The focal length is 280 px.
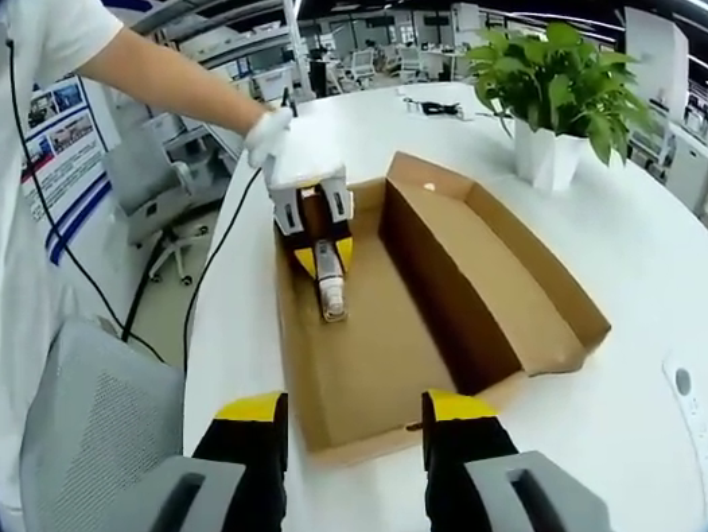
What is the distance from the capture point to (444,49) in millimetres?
4379

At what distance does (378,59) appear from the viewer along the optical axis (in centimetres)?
487.7

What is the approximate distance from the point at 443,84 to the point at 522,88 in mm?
1209

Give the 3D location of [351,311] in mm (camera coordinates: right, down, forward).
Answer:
(-2, 53, 325)

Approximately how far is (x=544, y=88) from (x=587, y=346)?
39.5cm

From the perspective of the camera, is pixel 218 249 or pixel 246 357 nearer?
pixel 246 357

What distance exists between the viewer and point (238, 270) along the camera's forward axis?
1.381 ft

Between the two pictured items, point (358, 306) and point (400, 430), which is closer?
point (400, 430)

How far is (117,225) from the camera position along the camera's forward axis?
4.783 ft

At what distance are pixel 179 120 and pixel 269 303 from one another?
2.30 m

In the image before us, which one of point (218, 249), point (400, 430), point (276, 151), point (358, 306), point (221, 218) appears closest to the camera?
point (400, 430)

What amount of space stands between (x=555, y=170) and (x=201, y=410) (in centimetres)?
66.9

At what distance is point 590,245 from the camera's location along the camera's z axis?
33.4 cm

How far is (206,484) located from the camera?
0.04 meters

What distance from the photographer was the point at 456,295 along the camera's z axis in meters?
0.25

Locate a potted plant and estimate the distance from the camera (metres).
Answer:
(552, 86), 0.256 metres

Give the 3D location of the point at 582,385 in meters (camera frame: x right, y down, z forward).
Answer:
(0.239, 0.125, 0.205)

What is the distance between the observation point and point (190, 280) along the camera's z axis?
1.58 m
